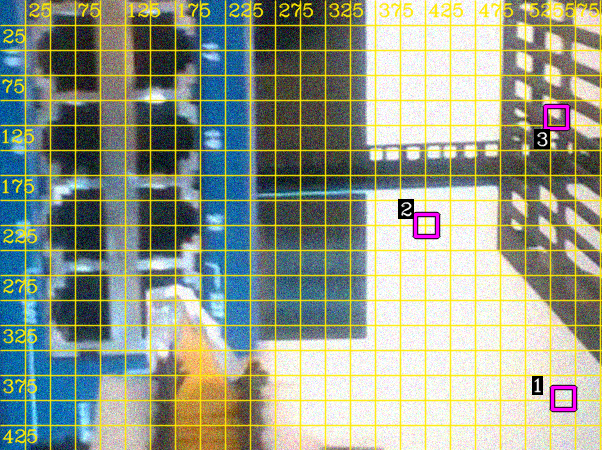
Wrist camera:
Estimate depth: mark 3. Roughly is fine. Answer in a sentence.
It's about 0.5 m away.
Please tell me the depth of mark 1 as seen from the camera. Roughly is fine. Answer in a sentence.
It's 3.0 m away.
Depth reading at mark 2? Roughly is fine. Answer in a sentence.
The camera is 2.9 m from mark 2.
